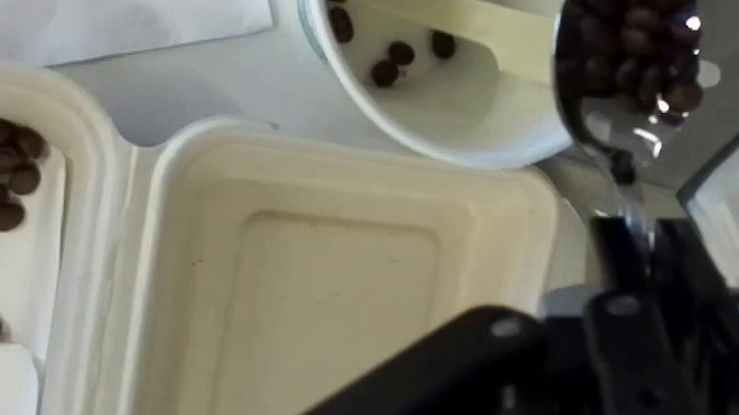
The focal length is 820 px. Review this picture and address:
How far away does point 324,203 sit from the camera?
0.998 feet

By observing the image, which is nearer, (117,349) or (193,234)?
(117,349)

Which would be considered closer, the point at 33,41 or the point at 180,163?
the point at 180,163

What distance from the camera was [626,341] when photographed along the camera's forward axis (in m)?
0.112

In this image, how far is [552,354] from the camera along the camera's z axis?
122 mm

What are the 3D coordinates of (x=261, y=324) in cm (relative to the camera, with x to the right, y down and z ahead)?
(-3.8, 4.3, 31.0)

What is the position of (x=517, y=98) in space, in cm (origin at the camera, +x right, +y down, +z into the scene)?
(4.2, -3.1, 23.0)

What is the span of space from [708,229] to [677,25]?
0.078 m

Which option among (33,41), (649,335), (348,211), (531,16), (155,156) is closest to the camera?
(649,335)

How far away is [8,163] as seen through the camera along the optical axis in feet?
0.900

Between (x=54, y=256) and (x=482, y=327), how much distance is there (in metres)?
0.200

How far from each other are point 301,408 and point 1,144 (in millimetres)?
140

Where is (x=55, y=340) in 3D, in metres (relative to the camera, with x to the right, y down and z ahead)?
(-0.095, 0.041, 0.269)

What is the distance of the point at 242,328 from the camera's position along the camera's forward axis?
30.8cm

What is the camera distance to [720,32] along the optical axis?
279mm

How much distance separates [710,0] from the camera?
307 millimetres

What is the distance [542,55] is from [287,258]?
0.428ft

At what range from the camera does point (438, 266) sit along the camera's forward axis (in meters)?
0.324

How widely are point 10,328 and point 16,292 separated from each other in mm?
12

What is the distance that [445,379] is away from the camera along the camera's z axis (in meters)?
0.108

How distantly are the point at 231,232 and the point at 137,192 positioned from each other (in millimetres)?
50

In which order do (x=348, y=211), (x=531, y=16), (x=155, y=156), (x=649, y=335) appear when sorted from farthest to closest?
(x=348, y=211) > (x=155, y=156) > (x=531, y=16) > (x=649, y=335)
